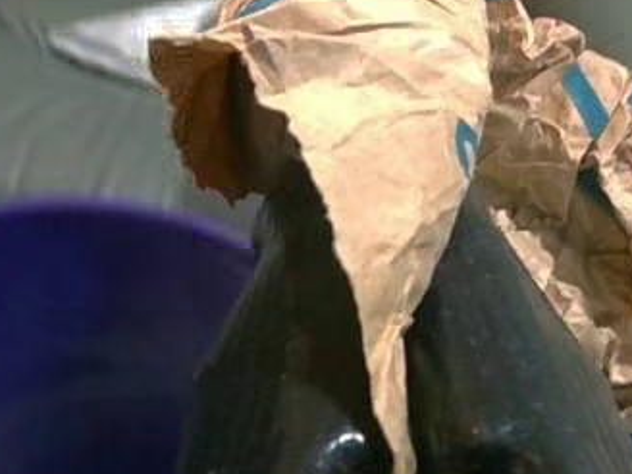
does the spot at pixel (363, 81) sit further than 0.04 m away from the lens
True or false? True.
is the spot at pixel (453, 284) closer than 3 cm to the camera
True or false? False.
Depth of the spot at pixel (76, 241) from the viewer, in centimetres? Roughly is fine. About 36 cm.
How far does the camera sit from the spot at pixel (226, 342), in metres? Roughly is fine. About 0.07 m.
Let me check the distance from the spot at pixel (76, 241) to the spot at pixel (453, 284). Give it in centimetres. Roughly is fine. About 32 cm.
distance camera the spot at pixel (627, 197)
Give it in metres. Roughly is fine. About 0.12 m.
